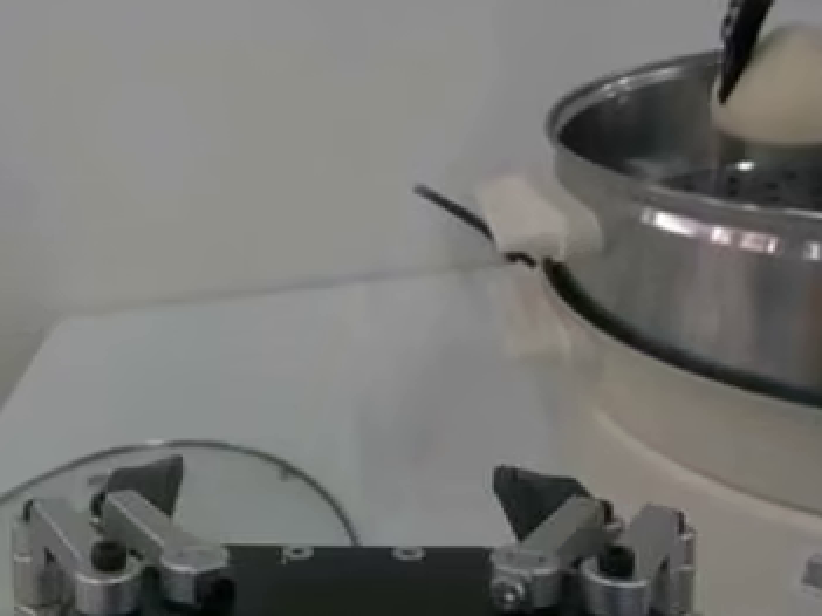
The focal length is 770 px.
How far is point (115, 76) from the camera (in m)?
0.669
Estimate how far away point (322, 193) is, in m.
0.712
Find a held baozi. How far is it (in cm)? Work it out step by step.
Pixel: (792, 85)
Opposite edges: (789, 26), (789, 146)
Size in the image = 146 - 26 = 120 px
Real size ≈ 6.0 cm
Depth = focal length * real size / size in the image = 770 * 6.0 / 120 = 38.5 cm
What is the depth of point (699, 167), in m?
0.454
